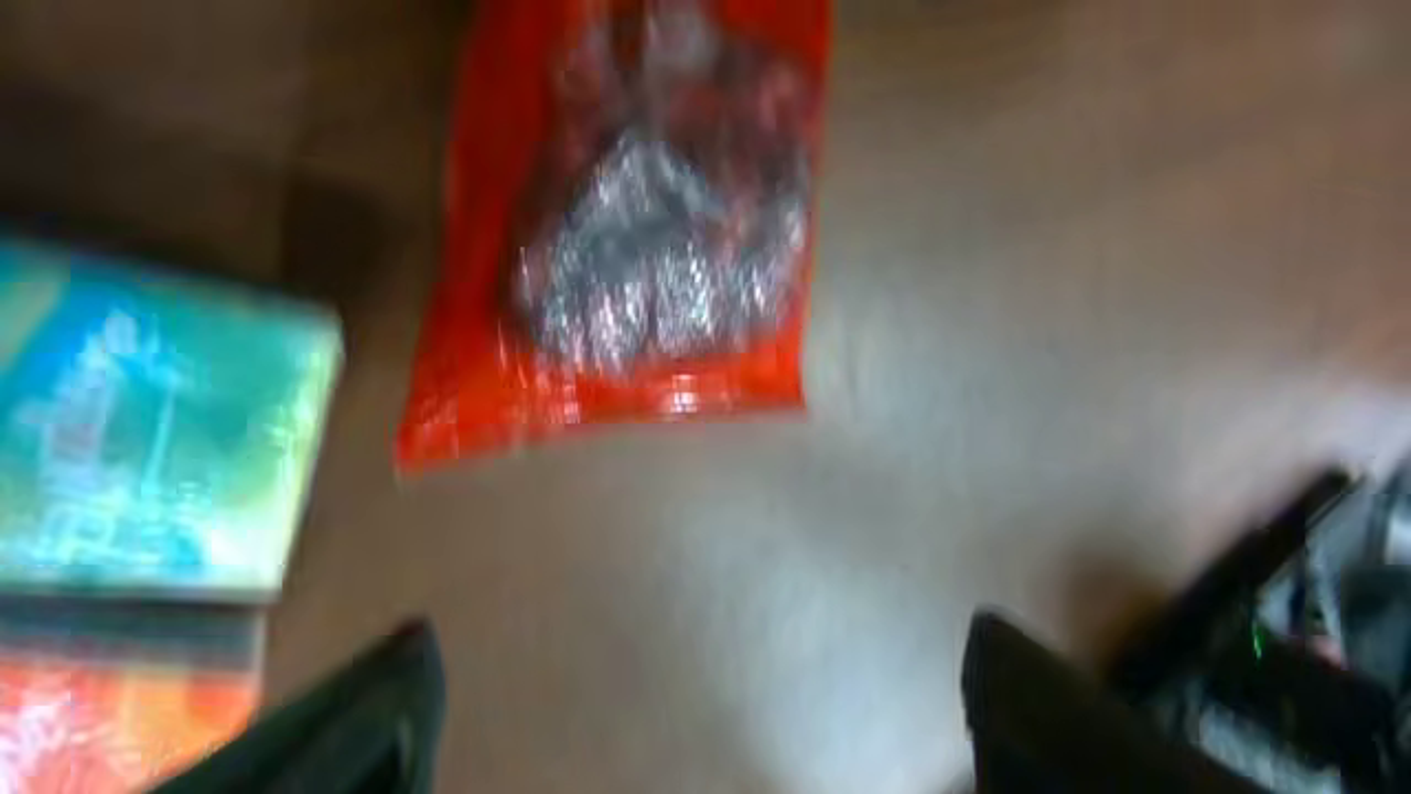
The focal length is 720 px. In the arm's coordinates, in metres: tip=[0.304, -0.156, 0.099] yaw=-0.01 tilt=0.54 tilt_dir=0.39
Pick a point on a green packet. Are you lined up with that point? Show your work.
Green packet: at (168, 371)
Spot straight below the gripper: (502, 435)
Gap right in the image: about -0.064 m
Gap up in the image: about 0.029 m
Image right, in the arm's axes = (cos(yaw), sin(yaw)) = (cos(-0.01), sin(-0.01)) = (1.000, -0.010)
Image up, in the arm's axes = (-sin(yaw), cos(yaw)) = (0.010, 1.000)
Move = gap right * image right + gap up * image up = -0.064 * (1.000, -0.010) + 0.029 * (0.010, 1.000) = (-0.064, 0.030) m
New position = tip + move = (0.304, -0.156) + (-0.064, 0.030) = (0.240, -0.126) m
Length of the move = sqrt((-0.064)^2 + 0.030^2) = 0.071 m
Lined up (within 0.02 m)? 0.071 >= 0.02, so no
